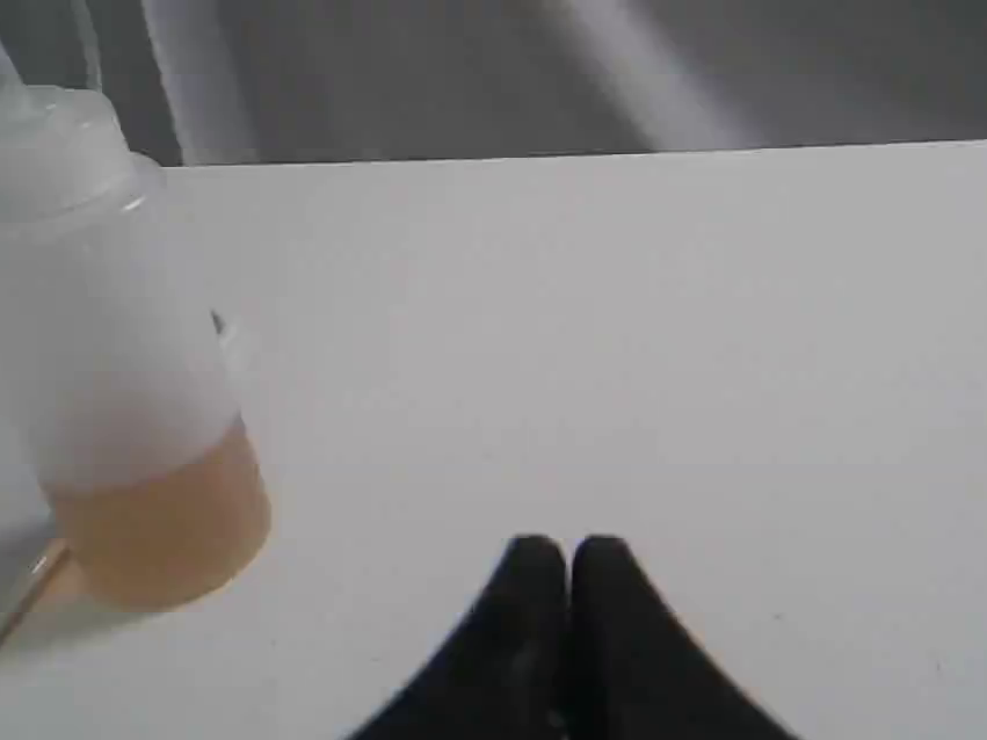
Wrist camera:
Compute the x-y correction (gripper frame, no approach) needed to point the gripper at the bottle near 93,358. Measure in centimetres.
Left by 14.9 cm, then down by 4.1 cm.
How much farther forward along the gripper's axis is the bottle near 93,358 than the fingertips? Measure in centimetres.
Roughly 20.3 cm.
